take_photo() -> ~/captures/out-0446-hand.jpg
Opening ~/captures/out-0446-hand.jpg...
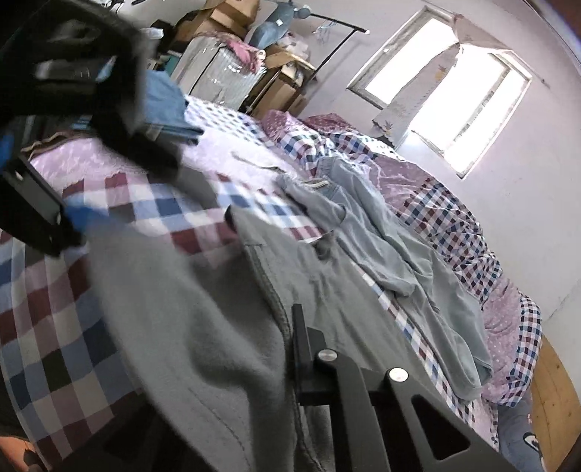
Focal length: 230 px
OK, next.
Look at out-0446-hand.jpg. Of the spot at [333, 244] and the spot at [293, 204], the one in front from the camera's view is the spot at [333, 244].
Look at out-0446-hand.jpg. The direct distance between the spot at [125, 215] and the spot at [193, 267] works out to 7.9 centimeters.
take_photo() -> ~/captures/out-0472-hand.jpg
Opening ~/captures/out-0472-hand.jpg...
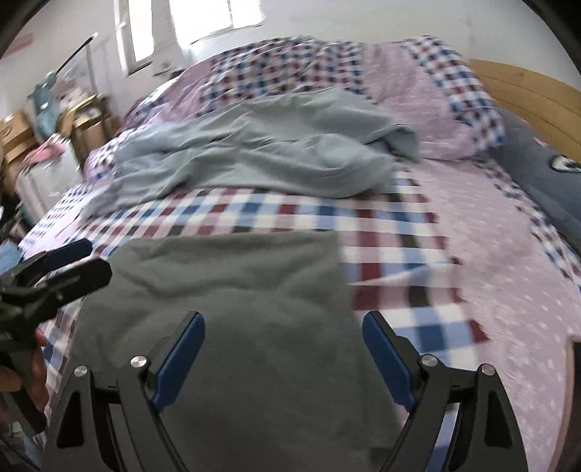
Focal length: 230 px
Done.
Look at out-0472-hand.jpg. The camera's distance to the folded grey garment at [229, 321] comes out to 14.6 centimeters.
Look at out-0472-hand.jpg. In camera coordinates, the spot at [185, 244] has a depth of 21.9 centimeters.
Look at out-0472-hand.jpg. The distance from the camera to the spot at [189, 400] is 10.6 centimeters.
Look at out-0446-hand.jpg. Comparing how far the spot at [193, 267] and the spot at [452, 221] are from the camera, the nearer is the spot at [193, 267].
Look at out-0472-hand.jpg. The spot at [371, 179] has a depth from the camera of 29.8 centimeters.
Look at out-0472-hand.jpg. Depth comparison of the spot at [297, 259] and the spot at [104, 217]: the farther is the spot at [104, 217].
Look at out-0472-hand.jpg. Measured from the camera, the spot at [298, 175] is 33.3 centimeters away.
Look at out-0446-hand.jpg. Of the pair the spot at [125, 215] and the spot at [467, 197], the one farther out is the spot at [467, 197].
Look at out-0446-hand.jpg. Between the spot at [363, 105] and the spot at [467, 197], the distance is 85.8 centimeters.
